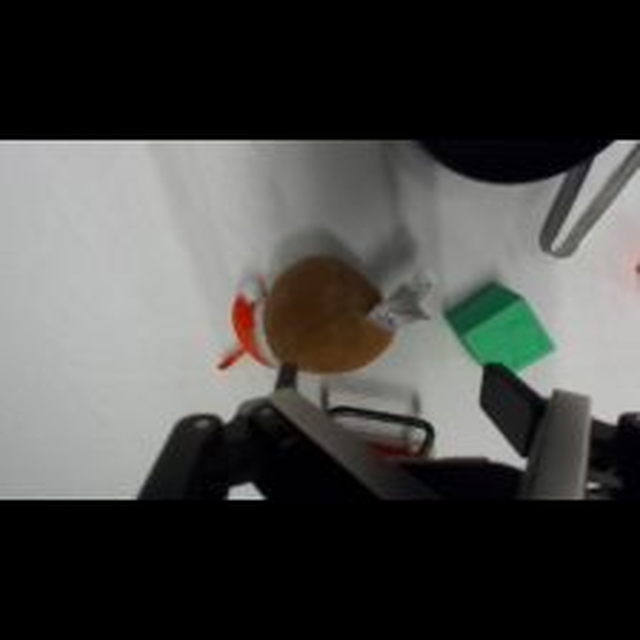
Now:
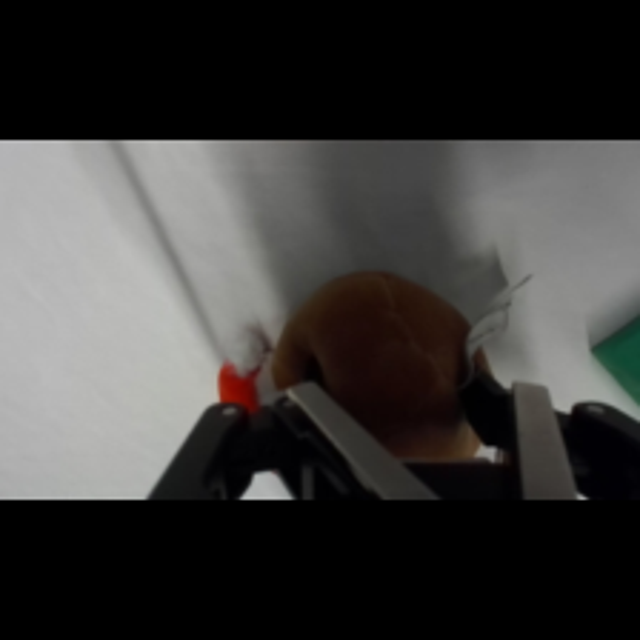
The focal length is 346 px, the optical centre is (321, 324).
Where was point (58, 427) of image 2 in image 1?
[117, 328]
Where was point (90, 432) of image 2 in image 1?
[137, 334]
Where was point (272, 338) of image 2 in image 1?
[267, 286]
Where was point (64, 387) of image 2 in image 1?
[127, 301]
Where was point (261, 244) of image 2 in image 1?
[268, 229]
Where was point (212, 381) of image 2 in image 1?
[228, 308]
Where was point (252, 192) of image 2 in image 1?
[268, 200]
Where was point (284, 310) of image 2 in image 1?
[276, 269]
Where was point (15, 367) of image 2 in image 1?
[98, 284]
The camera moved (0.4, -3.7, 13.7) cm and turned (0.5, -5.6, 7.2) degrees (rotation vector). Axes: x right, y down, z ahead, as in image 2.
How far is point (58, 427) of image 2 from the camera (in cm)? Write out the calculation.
In image 1: (117, 328)
Lens distortion: small
With the camera's turn undone = (117, 328) rotated by (-0.5, 5.6, -7.2) degrees = (162, 353)
Parallax in x = 162 − 58 = 104 px
Pixels from centre = 162 − 321 = -159 px
Depth = (focal length × move right − pixels from centre × move ahead) ÷ parallax = (346 × 0.4 − (-159) × 13.7) ÷ 104 = (138.4 − (-2178.3)) ÷ 104 = 2316.7 ÷ 104 = 22.3 cm
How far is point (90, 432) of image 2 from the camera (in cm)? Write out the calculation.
In image 1: (137, 334)
Lens distortion: small
With the camera's turn undone = (137, 334) rotated by (-0.5, 5.6, -7.2) degrees = (181, 356)
Parallax in x = 181 − 90 = 91 px
Pixels from centre = 181 − 321 = -140 px
Depth = (focal length × move right − pixels from centre × move ahead) ÷ parallax = (346 × 0.4 − (-140) × 13.7) ÷ 91 = (138.4 − (-1918)) ÷ 91 = 2056.4 ÷ 91 = 22.6 cm
